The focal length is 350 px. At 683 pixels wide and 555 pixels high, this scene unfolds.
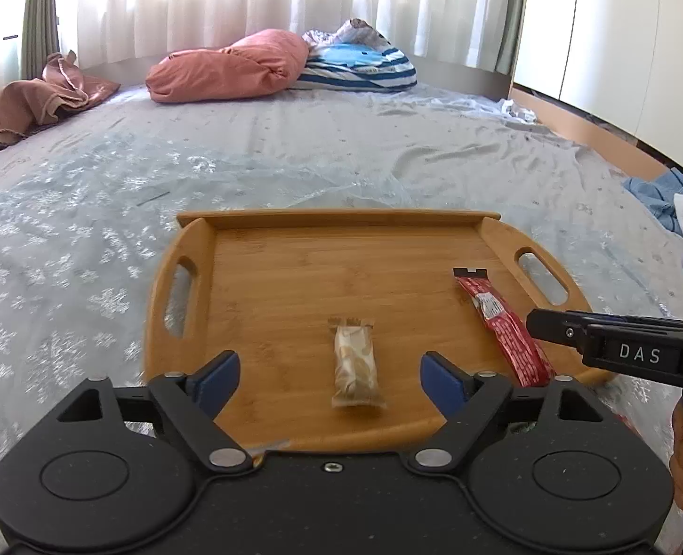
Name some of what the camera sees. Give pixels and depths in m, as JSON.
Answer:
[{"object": "bed sheet", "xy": [76, 219], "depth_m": 0.337}, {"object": "pale wrapped bar", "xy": [356, 365], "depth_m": 0.220}, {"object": "wooden tray", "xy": [287, 275], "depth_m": 0.305}]

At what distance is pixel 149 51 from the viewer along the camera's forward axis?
116.1 centimetres

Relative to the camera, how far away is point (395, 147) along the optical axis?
0.65 metres

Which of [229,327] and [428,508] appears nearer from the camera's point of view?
[428,508]

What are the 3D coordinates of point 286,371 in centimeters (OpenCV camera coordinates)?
(-3.6, 6.3, 22.8)

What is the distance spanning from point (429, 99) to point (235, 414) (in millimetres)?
1272

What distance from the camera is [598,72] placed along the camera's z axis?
860 millimetres

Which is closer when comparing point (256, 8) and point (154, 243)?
point (154, 243)

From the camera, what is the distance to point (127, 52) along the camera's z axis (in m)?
1.13

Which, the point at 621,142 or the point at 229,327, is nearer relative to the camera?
the point at 229,327

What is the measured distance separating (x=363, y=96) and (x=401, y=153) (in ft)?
1.92

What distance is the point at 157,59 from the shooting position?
1.20 meters

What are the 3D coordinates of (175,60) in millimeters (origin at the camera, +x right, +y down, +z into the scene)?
(-515, -675, 856)

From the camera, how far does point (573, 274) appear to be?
0.37 meters

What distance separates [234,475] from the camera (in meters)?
0.06

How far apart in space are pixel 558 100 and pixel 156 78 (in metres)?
1.50

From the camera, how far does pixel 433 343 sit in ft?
0.86

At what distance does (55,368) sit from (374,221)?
0.34 meters
